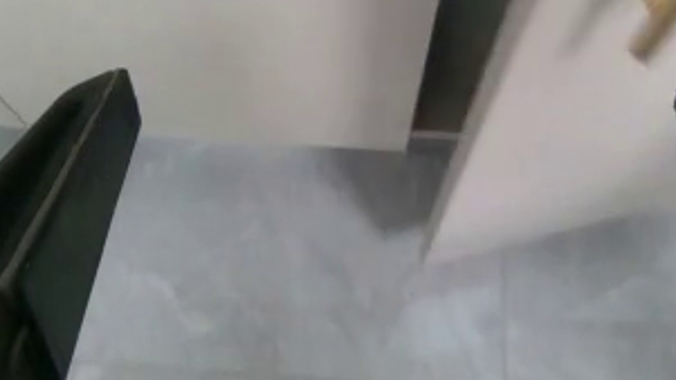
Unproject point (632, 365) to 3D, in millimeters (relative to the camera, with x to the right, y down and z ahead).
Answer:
(326, 193, 805)

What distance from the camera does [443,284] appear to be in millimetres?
835

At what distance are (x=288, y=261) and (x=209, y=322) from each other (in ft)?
0.359

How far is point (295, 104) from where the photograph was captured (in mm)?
656

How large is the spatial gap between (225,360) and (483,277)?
0.303 metres

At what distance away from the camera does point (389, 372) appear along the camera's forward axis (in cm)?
80.7

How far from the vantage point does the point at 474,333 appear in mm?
818

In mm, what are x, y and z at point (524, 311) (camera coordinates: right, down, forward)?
(211, 136, 824)

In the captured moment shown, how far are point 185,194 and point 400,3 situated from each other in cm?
45.8

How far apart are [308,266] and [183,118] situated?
0.796ft

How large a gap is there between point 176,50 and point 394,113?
0.205 m

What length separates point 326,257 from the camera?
846mm

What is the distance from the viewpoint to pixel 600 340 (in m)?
0.813

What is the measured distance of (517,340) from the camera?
0.815 metres

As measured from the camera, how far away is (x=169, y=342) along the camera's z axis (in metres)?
0.821

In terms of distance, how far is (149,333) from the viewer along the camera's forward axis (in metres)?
0.823

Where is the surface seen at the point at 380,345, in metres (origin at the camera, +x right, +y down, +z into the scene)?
(0.048, 0.171, 0.817)

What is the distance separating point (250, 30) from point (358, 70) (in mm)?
98
